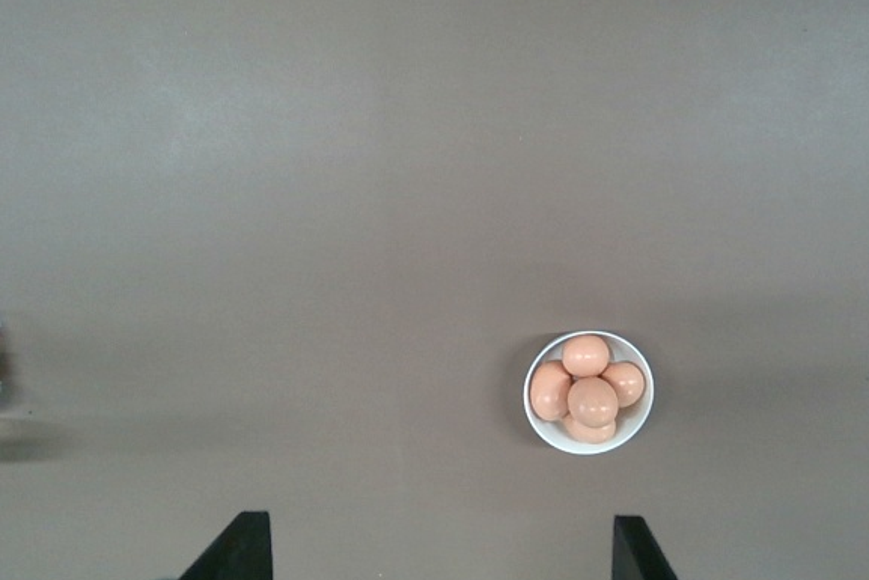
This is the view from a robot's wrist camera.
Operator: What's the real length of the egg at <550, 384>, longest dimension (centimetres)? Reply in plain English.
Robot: A ruler laid along the egg at <550, 384> would read about 5.5 cm.
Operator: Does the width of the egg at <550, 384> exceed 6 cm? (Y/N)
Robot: N
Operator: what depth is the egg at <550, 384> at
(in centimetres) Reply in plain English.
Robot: The camera's distance to the egg at <550, 384> comes out to 52.8 cm.
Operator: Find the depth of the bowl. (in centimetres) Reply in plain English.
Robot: The distance from the camera to the bowl is 54.0 cm.
